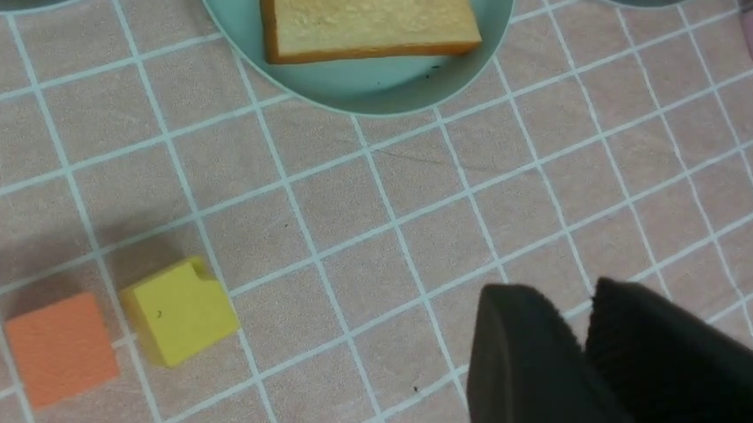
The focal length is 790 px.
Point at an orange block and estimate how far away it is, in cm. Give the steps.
Position in the image: (58, 338)
Edges: (17, 367), (107, 333)
Apparent size = √((107 - 17)² + (367 - 333)²) = 96 px
Actual size ≈ 3.7 cm
Depth = focal length × actual size / apparent size = 790 × 3.7 / 96 = 30.4 cm
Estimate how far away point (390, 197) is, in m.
0.442
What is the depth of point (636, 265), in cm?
49.2
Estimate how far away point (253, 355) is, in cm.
39.0
